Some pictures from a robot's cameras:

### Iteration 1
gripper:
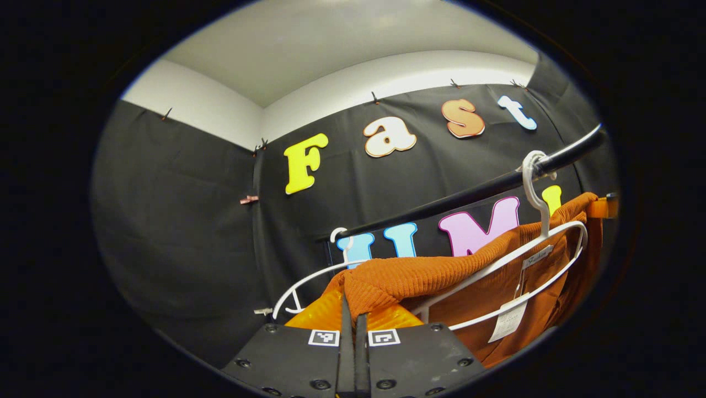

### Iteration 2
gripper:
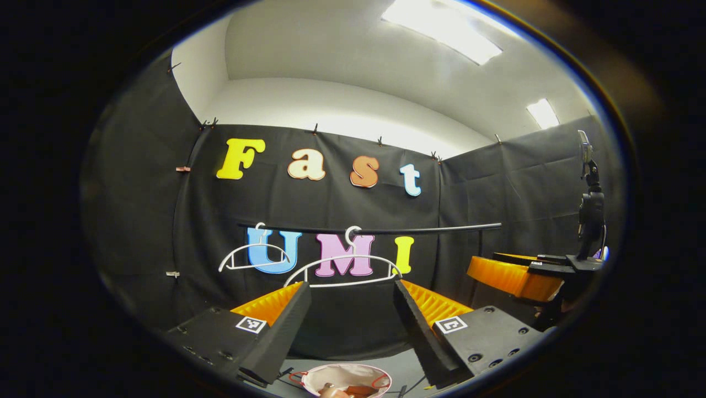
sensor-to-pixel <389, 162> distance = 48.9 inches
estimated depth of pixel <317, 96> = 66.0 inches
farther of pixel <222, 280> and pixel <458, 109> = Pixel <458, 109>
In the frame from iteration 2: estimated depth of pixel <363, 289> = 36.6 inches
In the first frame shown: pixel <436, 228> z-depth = 22.9 inches
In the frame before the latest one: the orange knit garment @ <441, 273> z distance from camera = 4.3 inches
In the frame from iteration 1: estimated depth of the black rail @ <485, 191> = 6.0 inches
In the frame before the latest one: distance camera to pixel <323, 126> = 37.0 inches
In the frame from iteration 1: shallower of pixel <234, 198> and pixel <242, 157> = Pixel <234, 198>
